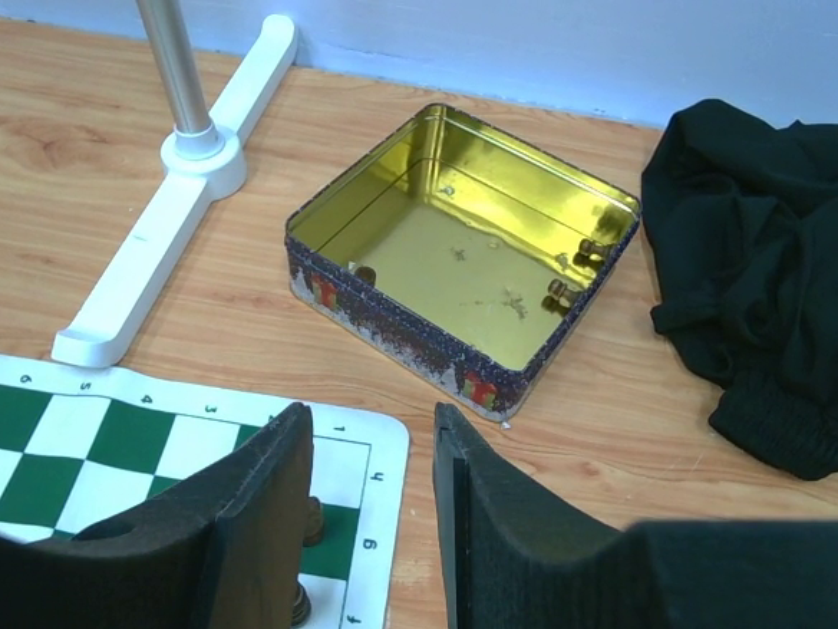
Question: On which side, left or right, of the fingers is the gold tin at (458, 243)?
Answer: right

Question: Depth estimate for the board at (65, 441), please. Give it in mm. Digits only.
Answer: 334

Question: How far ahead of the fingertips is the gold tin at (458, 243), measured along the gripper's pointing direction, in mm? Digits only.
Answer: 255

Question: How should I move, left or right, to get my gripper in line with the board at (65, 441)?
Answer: left

